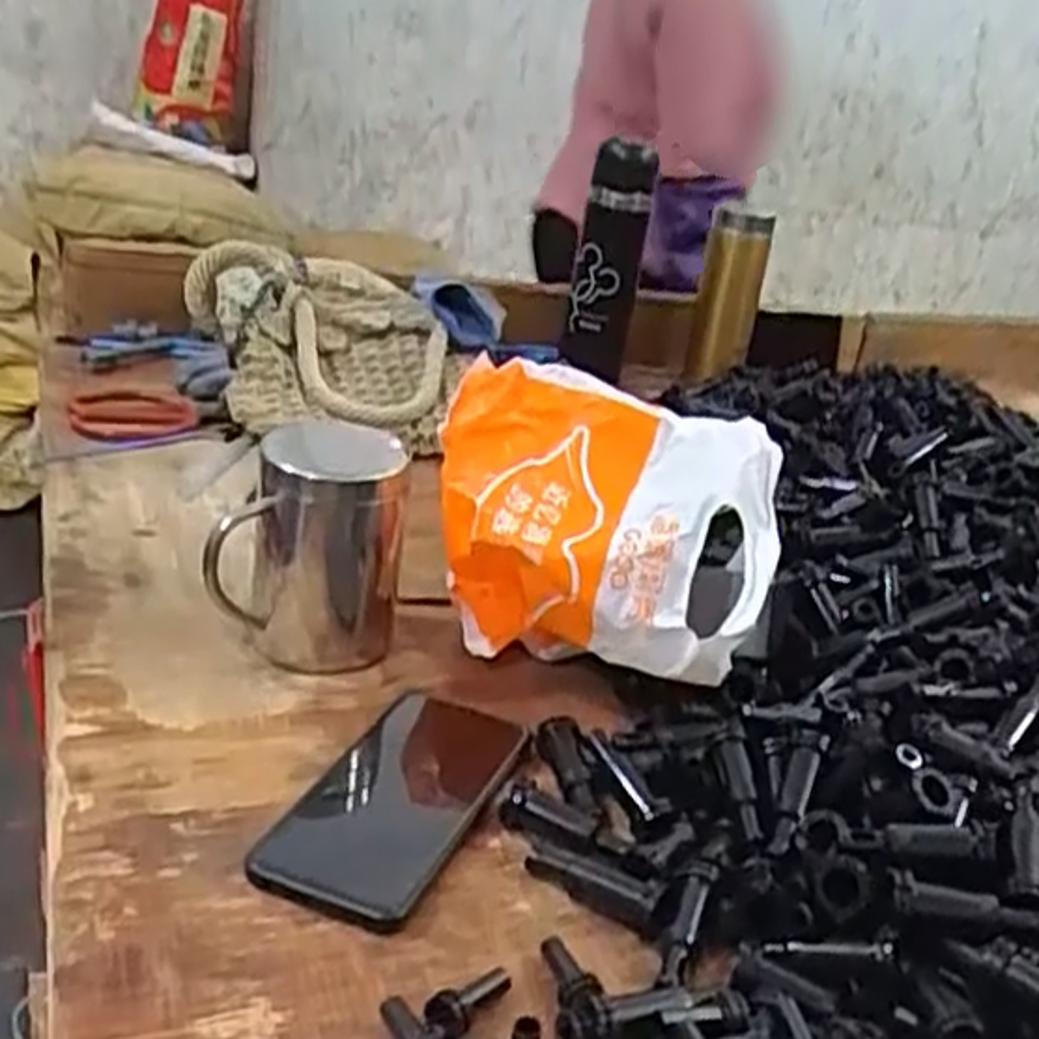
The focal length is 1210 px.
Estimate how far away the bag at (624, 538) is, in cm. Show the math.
Edges: (441, 522), (777, 522)
Real span ≈ 18.9 cm
Span in the image = 777 - 441 = 336 px
Distance = focal length × real span / span in the image = 1210 × 18.9 / 336 = 68.1 cm
